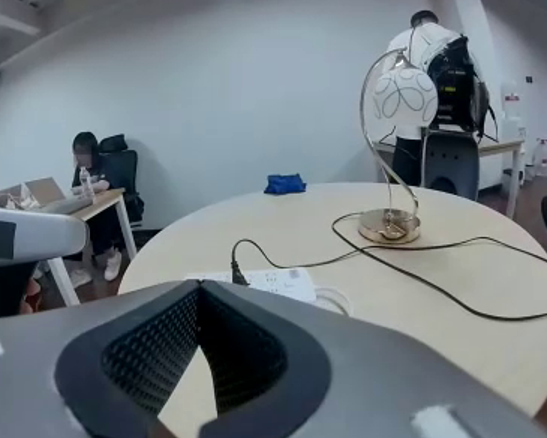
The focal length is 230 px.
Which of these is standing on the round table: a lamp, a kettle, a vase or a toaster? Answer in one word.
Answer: Lamp
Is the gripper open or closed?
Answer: It looks open
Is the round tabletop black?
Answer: No, it's pale beige
How much more remote from the camera is point (167, 213) than point (180, 83) (feet)? Reply in plain English.
Answer: The range offset of point (167, 213) beyond point (180, 83) is 1.3ft.
please estimate depth for the spot seen at (282, 285)
Report lengths in feet. Reply in plain English.
Answer: In camera coordinates, the spot seen at (282, 285) has a depth of 1.2ft.
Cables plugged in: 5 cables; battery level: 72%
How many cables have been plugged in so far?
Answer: 5 cables have been plugged in.
